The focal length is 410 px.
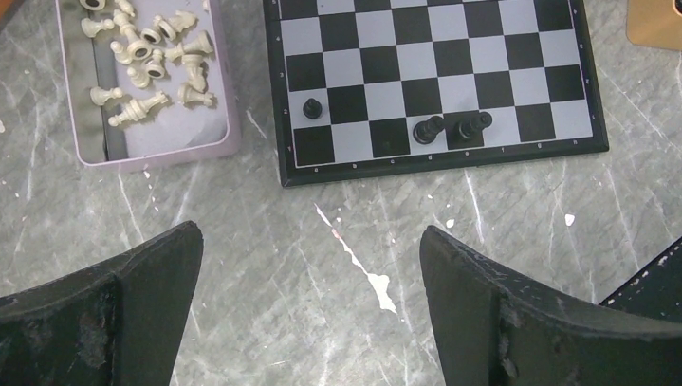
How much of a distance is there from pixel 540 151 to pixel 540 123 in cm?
2.4

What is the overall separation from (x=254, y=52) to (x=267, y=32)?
0.023 metres

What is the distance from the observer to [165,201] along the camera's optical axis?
343mm

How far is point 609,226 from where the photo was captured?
0.368 metres

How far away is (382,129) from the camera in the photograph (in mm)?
342

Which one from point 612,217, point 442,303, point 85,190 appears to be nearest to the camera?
point 442,303

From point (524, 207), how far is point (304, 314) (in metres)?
0.212

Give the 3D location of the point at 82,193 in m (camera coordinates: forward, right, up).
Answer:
(0.339, -0.221, -0.001)

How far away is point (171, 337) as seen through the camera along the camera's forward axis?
0.119 m

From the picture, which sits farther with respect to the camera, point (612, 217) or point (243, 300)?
point (612, 217)

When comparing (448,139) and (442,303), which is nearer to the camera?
(442,303)

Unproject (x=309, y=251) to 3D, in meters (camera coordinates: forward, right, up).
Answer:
(0.349, -0.027, -0.050)

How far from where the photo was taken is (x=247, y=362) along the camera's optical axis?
0.340 m

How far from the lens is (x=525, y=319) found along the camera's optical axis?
7.4cm

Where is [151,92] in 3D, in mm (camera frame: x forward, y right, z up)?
(346, -165, 87)

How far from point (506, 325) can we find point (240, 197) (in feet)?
0.961

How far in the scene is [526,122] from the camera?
351 millimetres

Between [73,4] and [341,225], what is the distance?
287mm

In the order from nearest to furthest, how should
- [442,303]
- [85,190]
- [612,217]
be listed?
1. [442,303]
2. [85,190]
3. [612,217]

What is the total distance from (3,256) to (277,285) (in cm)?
23.2

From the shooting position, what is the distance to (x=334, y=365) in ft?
1.131

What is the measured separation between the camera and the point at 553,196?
0.366 metres
